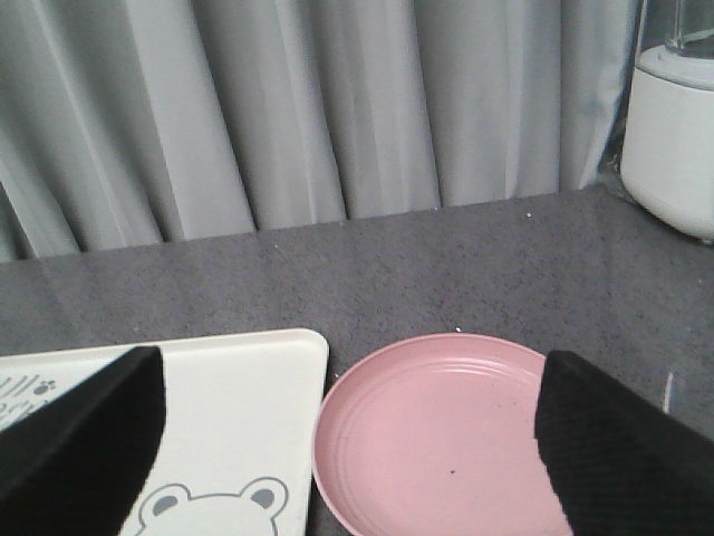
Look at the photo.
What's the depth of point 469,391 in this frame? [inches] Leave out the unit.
17.0

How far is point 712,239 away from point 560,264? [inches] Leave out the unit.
5.9

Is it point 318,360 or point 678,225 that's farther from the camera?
point 678,225

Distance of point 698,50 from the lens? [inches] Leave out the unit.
21.6

